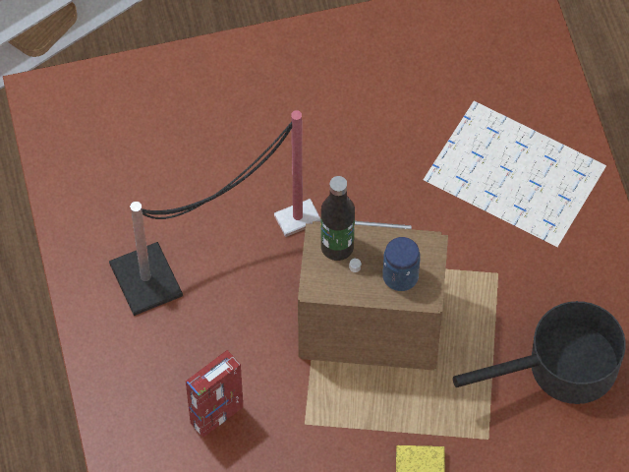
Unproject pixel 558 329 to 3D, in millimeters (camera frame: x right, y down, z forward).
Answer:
(463, 178, 4453)

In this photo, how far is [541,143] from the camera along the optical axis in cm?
465.1

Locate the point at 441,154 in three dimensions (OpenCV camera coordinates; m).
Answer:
(0.251, -0.160, 4.638)

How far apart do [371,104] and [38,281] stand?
3.198 feet

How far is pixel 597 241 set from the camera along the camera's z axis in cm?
454.7

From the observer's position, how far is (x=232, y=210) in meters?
4.579

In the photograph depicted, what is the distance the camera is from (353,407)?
14.375 ft

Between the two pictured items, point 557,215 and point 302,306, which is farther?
point 557,215

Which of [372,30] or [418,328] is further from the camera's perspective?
[372,30]

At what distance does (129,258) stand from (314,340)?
420 millimetres

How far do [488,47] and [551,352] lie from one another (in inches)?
27.16

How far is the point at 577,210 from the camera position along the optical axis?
15.022ft

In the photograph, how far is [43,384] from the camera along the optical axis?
16.764 feet

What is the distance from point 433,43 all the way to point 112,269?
2.678ft

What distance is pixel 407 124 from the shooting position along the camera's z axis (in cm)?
467.1

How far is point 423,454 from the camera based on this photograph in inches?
169.67

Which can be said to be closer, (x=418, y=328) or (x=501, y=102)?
(x=418, y=328)

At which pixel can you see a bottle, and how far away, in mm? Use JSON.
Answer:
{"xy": [337, 221], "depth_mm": 4128}
